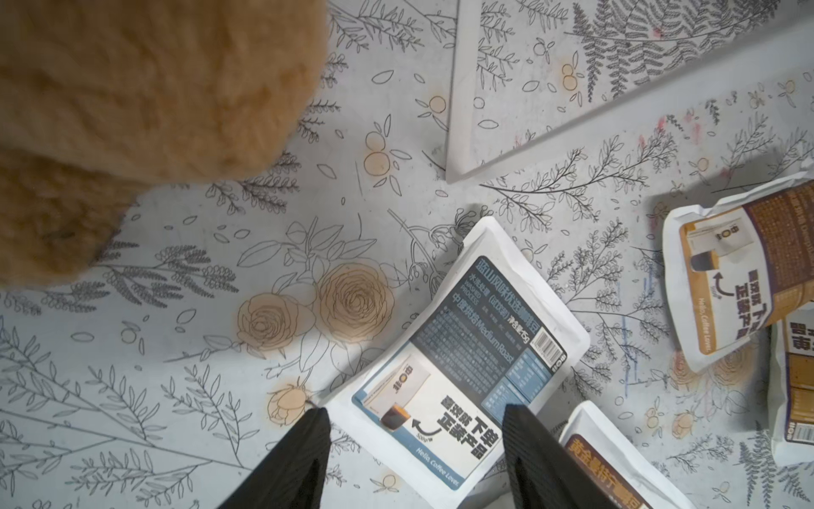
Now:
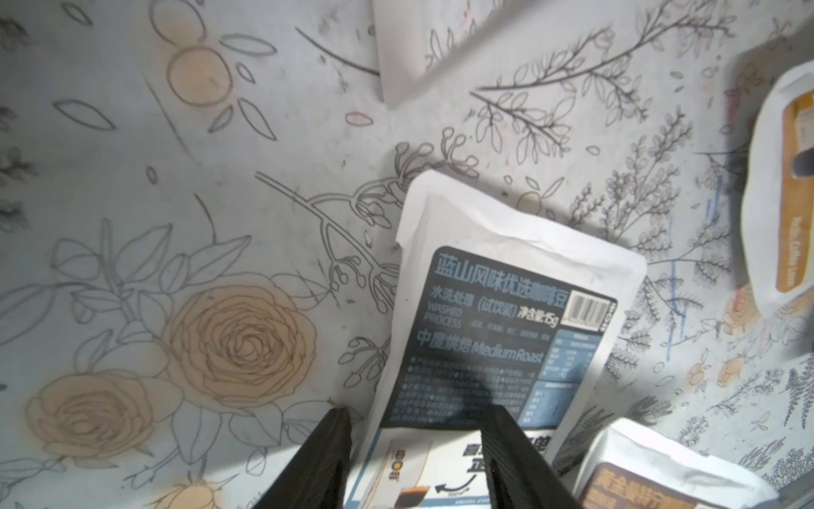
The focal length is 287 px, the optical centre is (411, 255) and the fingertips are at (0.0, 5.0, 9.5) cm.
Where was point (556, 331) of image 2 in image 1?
[525, 348]
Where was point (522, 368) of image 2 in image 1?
[498, 359]
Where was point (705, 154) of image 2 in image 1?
[638, 249]
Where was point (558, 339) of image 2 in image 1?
[525, 354]
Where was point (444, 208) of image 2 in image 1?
[491, 238]
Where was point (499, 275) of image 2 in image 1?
[506, 289]
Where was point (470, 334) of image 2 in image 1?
[479, 313]
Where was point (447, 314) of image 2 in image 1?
[473, 293]
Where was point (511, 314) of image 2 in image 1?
[504, 316]
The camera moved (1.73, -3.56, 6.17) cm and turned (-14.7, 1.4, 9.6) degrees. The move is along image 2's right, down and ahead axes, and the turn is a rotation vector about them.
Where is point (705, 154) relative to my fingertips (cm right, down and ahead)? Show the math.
Match in image 1: (638, 249)
Lens distortion: small
With the camera's turn undone = (638, 249) rotated by (14.7, -1.4, -9.6) degrees = (629, 135)
Disparity in x = 629 − 705 = -76 px
Pixels from centre = 629 − 411 = 218 px
Depth = (focal length × move right − pixels from centre × move ahead) / disparity = (287 × 1.73 − 218 × 6.17) / (-76) = (496.51 − 1345.06) / (-76) = -848.55 / (-76) = 11.2 cm
Right of the camera ≈ 11.5 cm
Down from the camera ≈ -3.7 cm
From the fingertips = (right, down, depth) − fingertips = (11.5, -3.7, 11.2) − (0.0, 5.0, 9.5) = (11.5, -8.7, 1.7) cm
Would the fingertips close on that exact spot? no
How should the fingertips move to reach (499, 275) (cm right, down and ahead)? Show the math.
Match in image 1: (506, 289)
Lens distortion: small
With the camera's turn undone = (506, 289) rotated by (14.7, -1.4, -9.6) degrees = (497, 199)
Disparity in y = 199 − 275 = -76 px
Pixels from centre = 199 − 255 = -56 px
Depth = (focal length × move down − pixels from centre × move ahead) / disparity = (287 × (-3.56) − (-56) × 6.17) / (-76) = (-1021.72 − (-345.52)) / (-76) = -676.2 / (-76) = 8.9 cm
Right of the camera = (x − centre x) × depth / focal length = (499 − 411) × 8.9 / 287 = 2.7 cm
Down from the camera = (y − centre y) × depth / focal length = (275 − 255) × 8.9 / 287 = 0.6 cm
From the fingertips = (right, down, depth) − fingertips = (2.7, 0.6, 8.9) − (0.0, 5.0, 9.5) = (2.7, -4.4, -0.6) cm
Would the fingertips close on that exact spot? no
